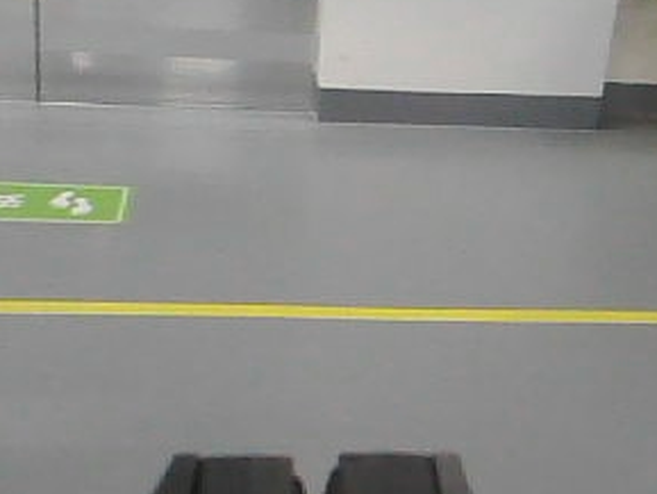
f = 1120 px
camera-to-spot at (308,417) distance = 183 centimetres
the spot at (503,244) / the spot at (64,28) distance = 152 centimetres
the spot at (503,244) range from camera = 260 centimetres
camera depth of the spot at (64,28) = 331 centimetres
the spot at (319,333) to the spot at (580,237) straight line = 85 centimetres
